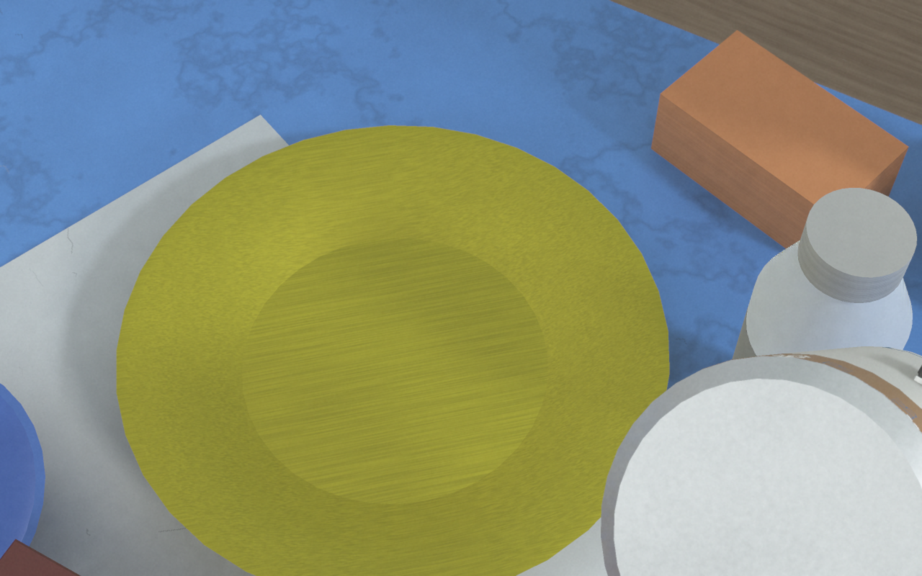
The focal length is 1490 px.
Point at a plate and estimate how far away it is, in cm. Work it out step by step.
Pixel: (389, 358)
Edge pixels: (116, 350), (668, 350)
Size in pixels = 668 − 116 = 552 px
Actual size ≈ 19.0 cm
Depth = focal length × actual size ÷ size in pixels = 1490 × 19.0 ÷ 552 = 51.3 cm
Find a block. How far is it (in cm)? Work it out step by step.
Pixel: (768, 138)
Edge pixels: (731, 207), (815, 84)
Size in pixels = √((815 − 731)² + (207 − 84)²) = 149 px
Actual size ≈ 5.5 cm
Depth = focal length × actual size ÷ size in pixels = 1490 × 5.5 ÷ 149 = 55.0 cm
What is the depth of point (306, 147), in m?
0.560
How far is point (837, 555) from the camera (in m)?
0.264
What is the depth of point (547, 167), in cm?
55.5
